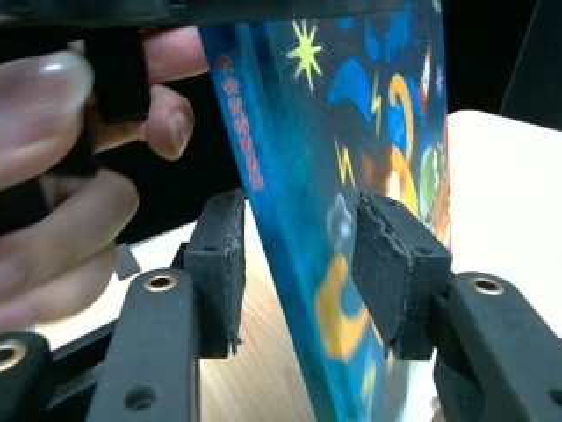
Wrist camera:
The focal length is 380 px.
which is deeper the point at (69, 189) or the point at (482, 189) The point at (482, 189).
Of the two, the point at (32, 308) and the point at (57, 101), which one is farther back? The point at (32, 308).
Let me know the depth of the point at (540, 85). In cm, please. 135.2 centimeters.
